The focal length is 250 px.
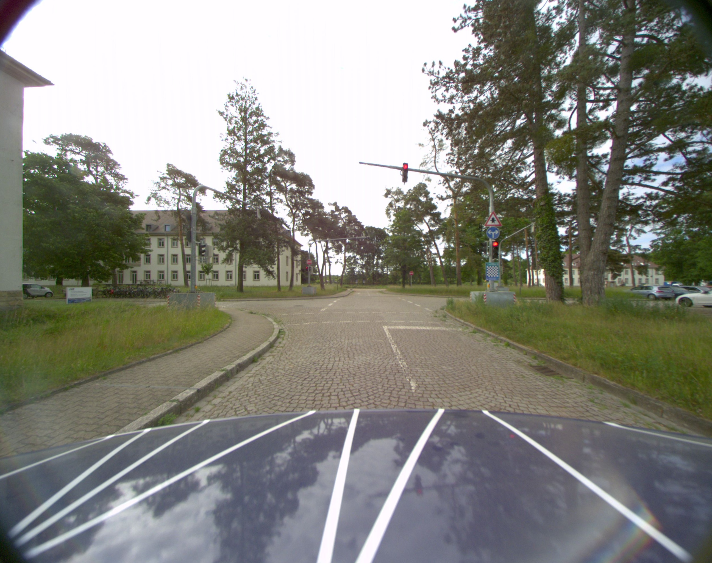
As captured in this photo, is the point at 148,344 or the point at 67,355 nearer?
the point at 67,355

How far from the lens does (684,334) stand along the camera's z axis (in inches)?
254

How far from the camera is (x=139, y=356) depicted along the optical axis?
4.98 metres

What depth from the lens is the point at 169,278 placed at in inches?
2096

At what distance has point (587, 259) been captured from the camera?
11.4 metres

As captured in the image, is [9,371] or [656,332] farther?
[656,332]

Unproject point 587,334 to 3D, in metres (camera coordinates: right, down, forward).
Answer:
(5.94, 1.29, 6.45)

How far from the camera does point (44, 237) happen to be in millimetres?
20346

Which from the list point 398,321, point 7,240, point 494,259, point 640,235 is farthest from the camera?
point 640,235

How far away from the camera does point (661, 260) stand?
72.0 meters

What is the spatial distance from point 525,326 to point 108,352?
10043 millimetres

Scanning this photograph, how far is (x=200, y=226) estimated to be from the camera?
43.8m

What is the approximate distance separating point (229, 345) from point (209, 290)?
1012 inches

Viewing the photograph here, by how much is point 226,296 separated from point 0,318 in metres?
13.7

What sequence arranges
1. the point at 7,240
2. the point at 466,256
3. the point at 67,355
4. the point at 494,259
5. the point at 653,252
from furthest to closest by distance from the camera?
the point at 653,252 > the point at 494,259 > the point at 466,256 > the point at 7,240 > the point at 67,355

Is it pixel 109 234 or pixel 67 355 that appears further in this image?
pixel 109 234

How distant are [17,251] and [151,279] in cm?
4908

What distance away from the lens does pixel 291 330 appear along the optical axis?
9687 millimetres

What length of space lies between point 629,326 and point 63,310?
2409 centimetres

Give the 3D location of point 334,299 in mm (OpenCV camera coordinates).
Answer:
(-2279, 1499, 24999)

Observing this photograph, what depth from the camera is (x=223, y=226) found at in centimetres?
2839

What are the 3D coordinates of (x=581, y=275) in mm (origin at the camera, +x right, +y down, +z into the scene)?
(10241, -416, 11399)

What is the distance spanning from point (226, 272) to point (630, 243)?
3977 inches
